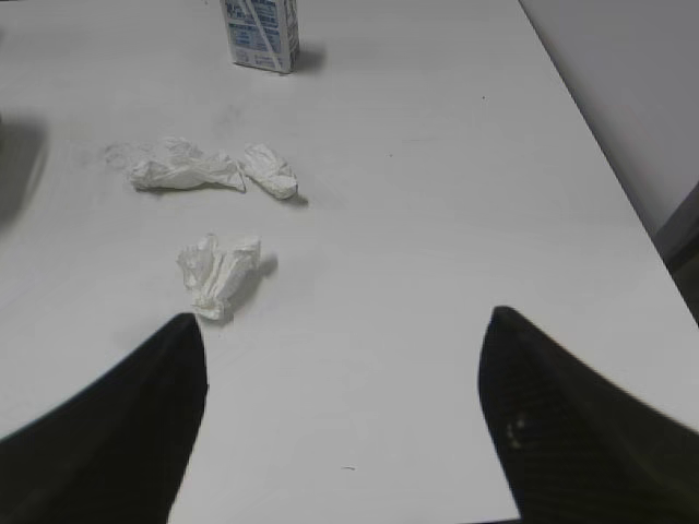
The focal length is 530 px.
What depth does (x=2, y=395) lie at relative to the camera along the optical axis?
32.5cm

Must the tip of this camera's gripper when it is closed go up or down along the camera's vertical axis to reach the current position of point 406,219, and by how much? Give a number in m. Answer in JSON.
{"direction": "up", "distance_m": 0.043}

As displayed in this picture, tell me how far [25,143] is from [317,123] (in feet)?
0.857

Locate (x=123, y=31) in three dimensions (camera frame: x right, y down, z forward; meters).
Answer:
(-0.258, -0.239, 0.612)

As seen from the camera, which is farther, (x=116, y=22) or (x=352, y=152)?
(x=116, y=22)

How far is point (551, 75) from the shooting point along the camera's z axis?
21.56 inches

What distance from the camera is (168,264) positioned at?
391 mm

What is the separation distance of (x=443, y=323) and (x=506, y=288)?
5.5 cm

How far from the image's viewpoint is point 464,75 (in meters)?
0.551

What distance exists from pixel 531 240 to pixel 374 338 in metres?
0.148

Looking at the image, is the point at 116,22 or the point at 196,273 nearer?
the point at 196,273

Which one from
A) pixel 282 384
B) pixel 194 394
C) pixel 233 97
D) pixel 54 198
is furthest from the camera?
pixel 233 97

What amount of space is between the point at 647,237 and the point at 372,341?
227 millimetres

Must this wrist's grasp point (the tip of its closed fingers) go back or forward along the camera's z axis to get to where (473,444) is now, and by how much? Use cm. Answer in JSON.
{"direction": "forward", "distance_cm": 18.2}

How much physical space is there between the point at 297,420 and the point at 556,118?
14.42 inches

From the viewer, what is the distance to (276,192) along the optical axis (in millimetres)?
422

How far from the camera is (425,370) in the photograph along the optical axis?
33.3cm

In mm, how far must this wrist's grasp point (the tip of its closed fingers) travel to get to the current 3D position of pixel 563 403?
51

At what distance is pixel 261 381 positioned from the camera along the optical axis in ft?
1.082

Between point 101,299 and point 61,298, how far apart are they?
0.027m

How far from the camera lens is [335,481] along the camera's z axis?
29.0 cm

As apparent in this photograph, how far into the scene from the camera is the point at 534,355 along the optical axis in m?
0.096

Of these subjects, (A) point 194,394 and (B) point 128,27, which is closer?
(A) point 194,394

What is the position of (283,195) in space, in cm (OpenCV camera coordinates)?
(-5.4, -3.6, 42.0)

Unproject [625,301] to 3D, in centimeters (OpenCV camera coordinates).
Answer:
(18.6, 4.1, 36.7)

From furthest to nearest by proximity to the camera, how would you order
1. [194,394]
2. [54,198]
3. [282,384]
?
[54,198] → [282,384] → [194,394]

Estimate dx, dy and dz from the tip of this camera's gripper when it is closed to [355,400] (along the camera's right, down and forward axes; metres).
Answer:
(0.003, 0.069, 0.200)
